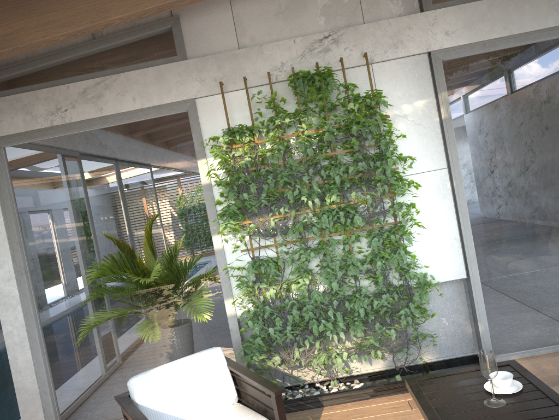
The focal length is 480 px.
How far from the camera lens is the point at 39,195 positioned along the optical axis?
4200 mm

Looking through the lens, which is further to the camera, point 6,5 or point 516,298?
point 516,298

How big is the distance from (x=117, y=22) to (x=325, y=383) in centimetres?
330

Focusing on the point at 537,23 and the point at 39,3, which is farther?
the point at 537,23

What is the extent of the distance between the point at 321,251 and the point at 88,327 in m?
2.15

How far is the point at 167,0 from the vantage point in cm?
354

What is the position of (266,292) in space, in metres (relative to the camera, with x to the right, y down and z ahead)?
(-0.11, 0.68, 3.98)

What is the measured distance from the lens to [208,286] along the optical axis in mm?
4182

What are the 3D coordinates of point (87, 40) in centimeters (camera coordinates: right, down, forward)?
(-164, -144, 413)

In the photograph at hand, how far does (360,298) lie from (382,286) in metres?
0.22

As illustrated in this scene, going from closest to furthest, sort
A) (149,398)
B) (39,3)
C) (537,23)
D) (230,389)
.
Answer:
(149,398) < (230,389) < (39,3) < (537,23)

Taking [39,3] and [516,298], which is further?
[516,298]

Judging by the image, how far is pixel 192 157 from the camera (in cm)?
414

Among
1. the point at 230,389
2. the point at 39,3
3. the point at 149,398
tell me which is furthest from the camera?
the point at 39,3

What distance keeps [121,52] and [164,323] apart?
2351 mm

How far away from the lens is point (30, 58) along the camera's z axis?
4151 millimetres

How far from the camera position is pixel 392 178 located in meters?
3.91

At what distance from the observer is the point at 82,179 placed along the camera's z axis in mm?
4181

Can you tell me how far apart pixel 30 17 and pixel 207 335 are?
2856 millimetres

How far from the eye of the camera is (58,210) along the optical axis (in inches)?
165

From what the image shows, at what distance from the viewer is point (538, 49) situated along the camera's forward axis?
4004mm

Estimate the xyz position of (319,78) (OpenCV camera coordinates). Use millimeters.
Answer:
(314, -1027, 3789)

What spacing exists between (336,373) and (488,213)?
1850 mm
